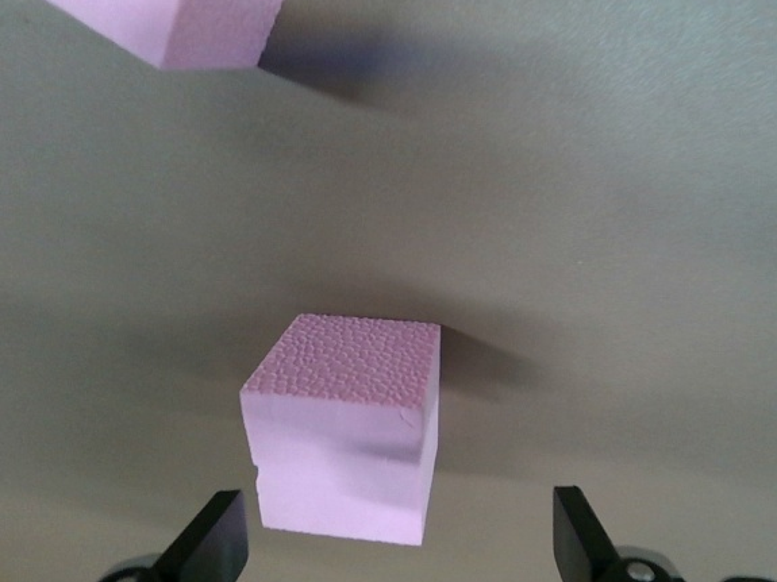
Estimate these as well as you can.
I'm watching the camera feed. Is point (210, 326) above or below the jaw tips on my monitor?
above
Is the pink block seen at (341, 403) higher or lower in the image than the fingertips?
higher
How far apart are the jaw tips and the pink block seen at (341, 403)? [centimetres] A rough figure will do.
3
